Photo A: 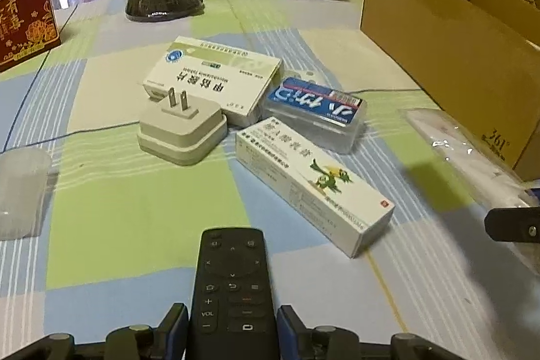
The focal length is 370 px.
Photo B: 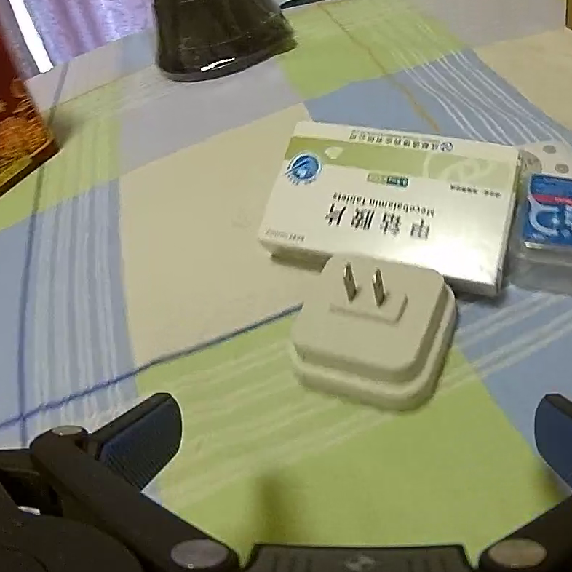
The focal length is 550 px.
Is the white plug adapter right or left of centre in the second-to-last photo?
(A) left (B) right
A
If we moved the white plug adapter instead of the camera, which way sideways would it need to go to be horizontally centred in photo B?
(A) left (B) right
A
